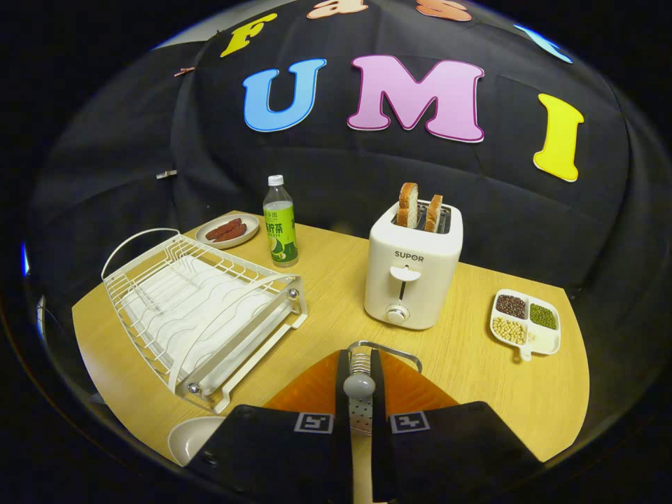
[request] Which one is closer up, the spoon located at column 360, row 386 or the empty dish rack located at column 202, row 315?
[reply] spoon
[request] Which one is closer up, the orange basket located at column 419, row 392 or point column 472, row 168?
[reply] orange basket located at column 419, row 392
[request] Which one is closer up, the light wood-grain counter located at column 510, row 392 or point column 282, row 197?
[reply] light wood-grain counter located at column 510, row 392
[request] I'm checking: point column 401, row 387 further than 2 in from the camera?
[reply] yes
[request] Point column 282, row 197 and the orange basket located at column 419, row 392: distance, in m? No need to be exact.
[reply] 0.42
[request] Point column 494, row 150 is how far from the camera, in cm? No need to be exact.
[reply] 41
